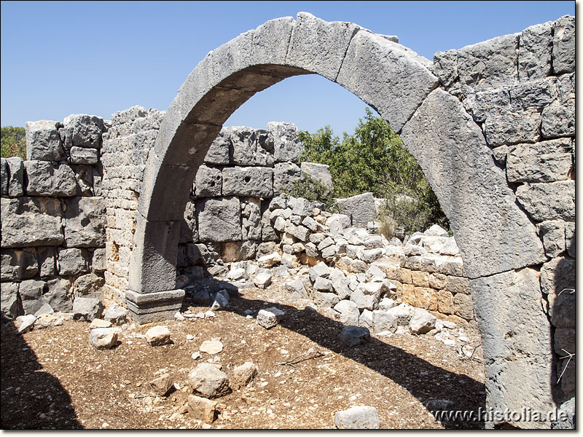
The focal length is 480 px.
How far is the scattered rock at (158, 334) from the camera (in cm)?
554.1
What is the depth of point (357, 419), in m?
3.387
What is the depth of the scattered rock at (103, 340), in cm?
546.9
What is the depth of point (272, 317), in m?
5.902
